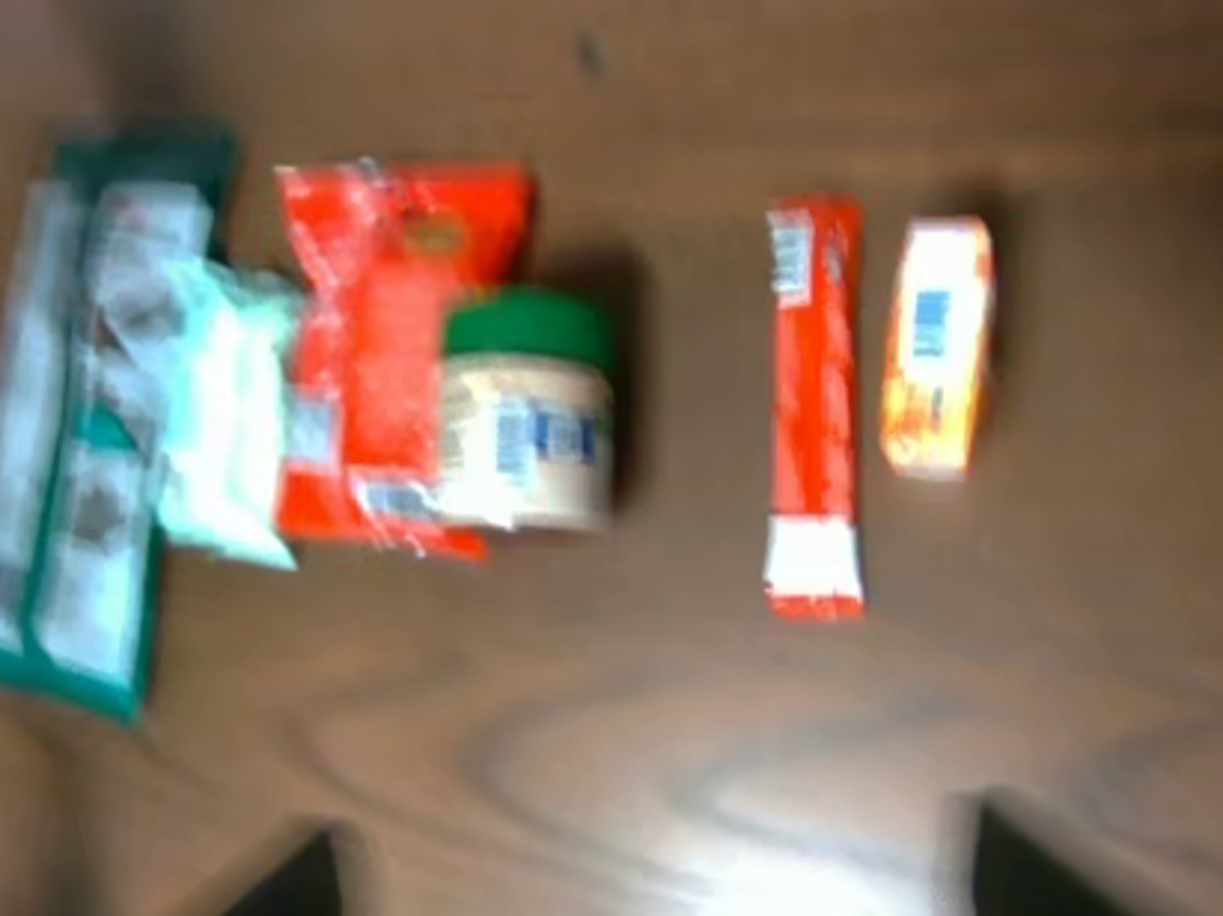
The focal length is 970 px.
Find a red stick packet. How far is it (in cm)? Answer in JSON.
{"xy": [810, 575], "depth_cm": 35.2}
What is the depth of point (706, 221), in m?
0.384
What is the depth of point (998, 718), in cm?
33.4
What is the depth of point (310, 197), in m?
0.430
